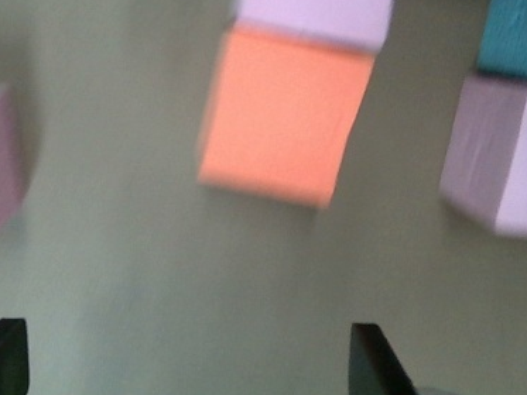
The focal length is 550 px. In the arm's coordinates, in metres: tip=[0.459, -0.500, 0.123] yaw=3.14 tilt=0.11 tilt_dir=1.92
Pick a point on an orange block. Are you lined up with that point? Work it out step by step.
Orange block: pixel (284, 114)
Going straight down, the gripper lands at: (195, 212)
Offset right in the picture ≈ 0.040 m
Offset up in the picture ≈ 0.060 m
Picture right, in the arm's axes = (cos(yaw), sin(yaw)) = (cos(3.14), sin(3.14)) = (-1.000, 0.002)
Picture up, in the arm's axes = (-sin(yaw), cos(yaw)) = (-0.002, -1.000)
Move = offset right × picture right + offset up × picture up = 0.040 × (-1.000, 0.002) + 0.060 × (-0.002, -1.000) = (-0.040, -0.060) m
New position = tip + move = (0.459, -0.500) + (-0.040, -0.060) = (0.419, -0.560) m
Distance to move = √((-0.040)² + (-0.060)²) = 0.072 m
Lined up (within 0.02 m)? 0.072 ≥ 0.02, so no
